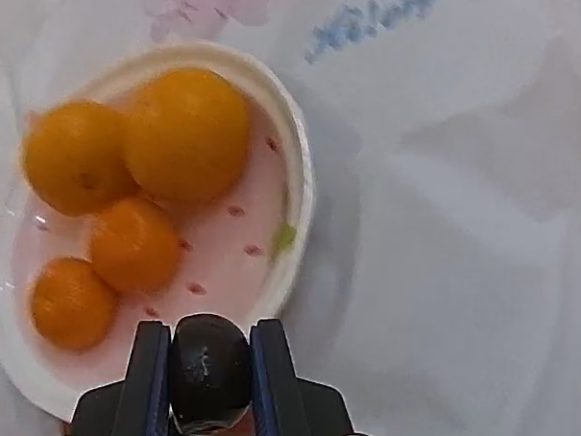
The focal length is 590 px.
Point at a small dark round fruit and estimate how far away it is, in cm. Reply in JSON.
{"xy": [209, 350], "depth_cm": 11.3}
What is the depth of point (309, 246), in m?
0.240
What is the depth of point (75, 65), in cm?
37.0
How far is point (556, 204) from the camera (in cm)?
18.8
